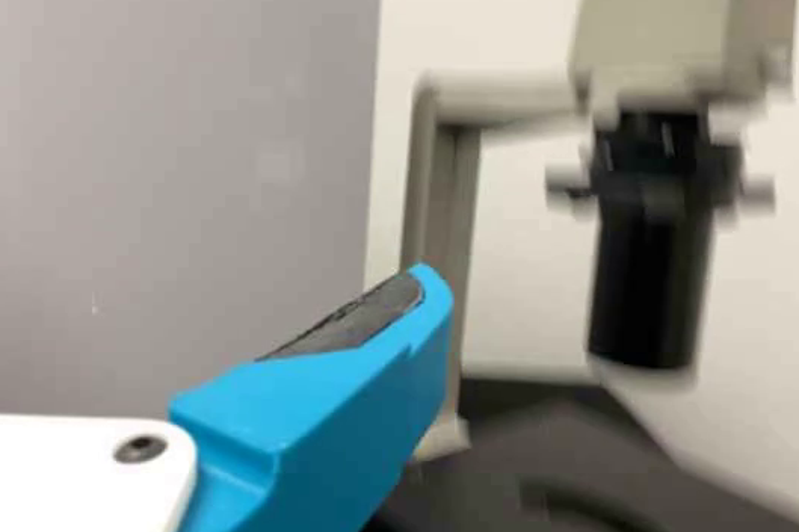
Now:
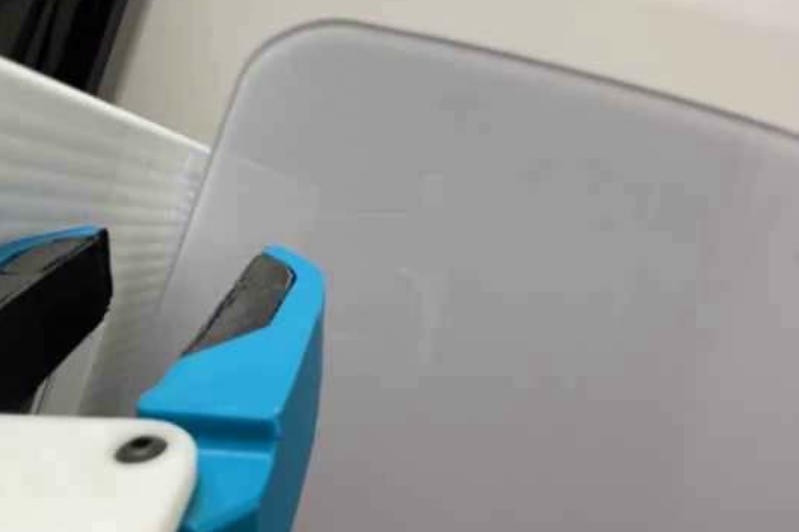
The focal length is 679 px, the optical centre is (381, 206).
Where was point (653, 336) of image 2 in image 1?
out of view
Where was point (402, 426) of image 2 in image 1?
[47, 22]
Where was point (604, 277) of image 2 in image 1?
out of view
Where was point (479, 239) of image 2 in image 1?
out of view
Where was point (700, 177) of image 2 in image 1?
out of view
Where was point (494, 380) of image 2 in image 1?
out of view
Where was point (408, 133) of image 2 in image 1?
out of view
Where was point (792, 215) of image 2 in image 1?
out of view
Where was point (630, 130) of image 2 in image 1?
out of view
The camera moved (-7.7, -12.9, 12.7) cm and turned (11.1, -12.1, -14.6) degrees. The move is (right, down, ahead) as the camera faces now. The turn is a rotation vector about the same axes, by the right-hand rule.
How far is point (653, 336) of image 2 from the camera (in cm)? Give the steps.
Same point in image 1: out of view, so can't triangulate
Estimated depth ≈ 23.1 cm
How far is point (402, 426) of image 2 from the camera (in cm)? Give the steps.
Same point in image 1: (47, 22)
Lens distortion: small
Without the rotation = (47, 22) rotated by (-11.1, 12.1, 14.6) degrees = (253, 112)
Disparity in y = 112 - 426 = -314 px
Pixels from centre = 112 - 206 = -94 px
Depth = (focal length · move down - pixels from centre · move ahead) / disparity = (679 · (-12.9) - (-94) · 12.7) / (-314) = (-8759.1 - (-1193.8)) / (-314) = -7565.3 / (-314) = 24.1 cm
